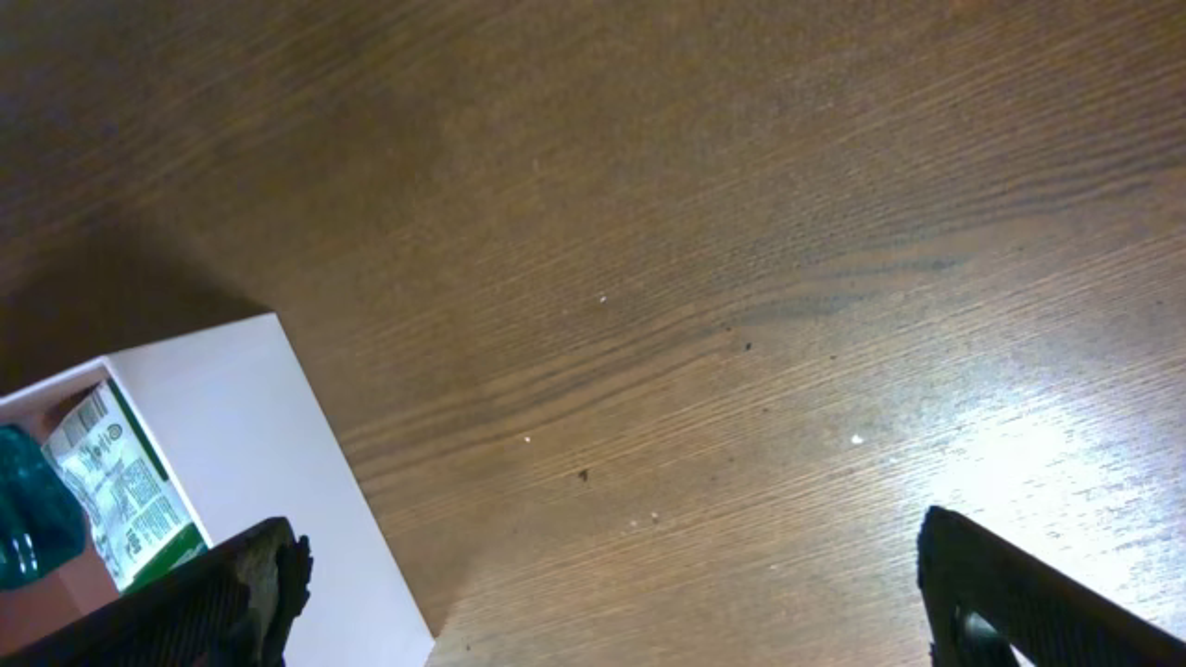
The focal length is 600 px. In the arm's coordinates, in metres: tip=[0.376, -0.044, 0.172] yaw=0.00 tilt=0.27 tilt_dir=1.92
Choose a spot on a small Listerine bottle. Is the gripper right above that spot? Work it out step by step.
Small Listerine bottle: at (43, 527)
Where the gripper would land: (627, 339)
Offset right in the picture ≈ -0.287 m
Offset up in the picture ≈ -0.097 m
Picture right, in the arm's axes = (cos(yaw), sin(yaw)) = (cos(0.00), sin(0.00)) = (1.000, 0.000)
Picture up, in the arm's axes = (-sin(yaw), cos(yaw)) = (0.000, 1.000)
Move = offset right × picture right + offset up × picture up = -0.287 × (1.000, 0.000) + (-0.097) × (0.000, 1.000) = (-0.287, -0.097) m
Goal = tip + move = (0.376, -0.044) + (-0.287, -0.097) = (0.089, -0.141) m
Distance to move = √((-0.287)² + (-0.097)²) = 0.303 m
Lined up (within 0.02 m)? 0.303 ≥ 0.02, so no
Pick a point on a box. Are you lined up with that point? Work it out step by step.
Box: at (225, 406)
Where the gripper would land: (627, 339)
Offset right in the picture ≈ -0.154 m
Offset up in the picture ≈ -0.019 m
Picture right, in the arm's axes = (cos(yaw), sin(yaw)) = (cos(0.00), sin(0.00)) = (1.000, 0.000)
Picture up, in the arm's axes = (-sin(yaw), cos(yaw)) = (0.000, 1.000)
Move = offset right × picture right + offset up × picture up = -0.154 × (1.000, 0.000) + (-0.019) × (0.000, 1.000) = (-0.154, -0.019) m
Goal = tip + move = (0.376, -0.044) + (-0.154, -0.019) = (0.222, -0.063) m
Distance to move = √((-0.154)² + (-0.019)²) = 0.155 m
Lined up (within 0.02 m)? 0.155 ≥ 0.02, so no
